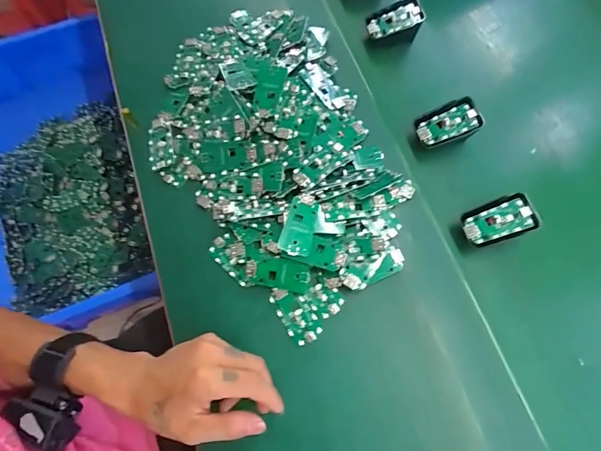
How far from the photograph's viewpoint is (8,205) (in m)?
0.760

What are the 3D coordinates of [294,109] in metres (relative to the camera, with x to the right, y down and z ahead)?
(-0.007, -0.130, 0.414)

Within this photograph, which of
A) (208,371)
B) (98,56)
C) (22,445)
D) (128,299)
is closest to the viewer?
(208,371)

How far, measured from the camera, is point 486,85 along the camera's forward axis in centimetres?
72.2

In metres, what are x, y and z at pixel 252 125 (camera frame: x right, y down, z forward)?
(-0.054, -0.110, 0.411)

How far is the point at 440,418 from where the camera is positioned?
33.3 cm

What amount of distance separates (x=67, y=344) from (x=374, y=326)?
0.291 m

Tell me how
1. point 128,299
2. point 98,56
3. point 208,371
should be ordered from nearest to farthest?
1. point 208,371
2. point 128,299
3. point 98,56

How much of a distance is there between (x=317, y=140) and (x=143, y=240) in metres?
0.501

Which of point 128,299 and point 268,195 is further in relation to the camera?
point 128,299

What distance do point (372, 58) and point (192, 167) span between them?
11.53 inches

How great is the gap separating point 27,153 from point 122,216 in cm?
26.8

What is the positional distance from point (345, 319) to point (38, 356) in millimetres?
284

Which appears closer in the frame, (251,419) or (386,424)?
(251,419)

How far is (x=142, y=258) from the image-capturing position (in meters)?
0.750

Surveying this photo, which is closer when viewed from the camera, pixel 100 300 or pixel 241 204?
pixel 241 204

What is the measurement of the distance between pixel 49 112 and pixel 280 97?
2.607 feet

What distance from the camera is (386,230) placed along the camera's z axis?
0.378 m

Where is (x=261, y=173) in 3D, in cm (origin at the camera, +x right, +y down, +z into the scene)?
(-4.2, -5.6, 39.9)

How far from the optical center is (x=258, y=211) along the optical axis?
384 millimetres

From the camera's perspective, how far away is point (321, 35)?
48.2 cm

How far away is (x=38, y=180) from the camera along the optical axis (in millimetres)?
765

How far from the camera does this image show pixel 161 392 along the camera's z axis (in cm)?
29.6
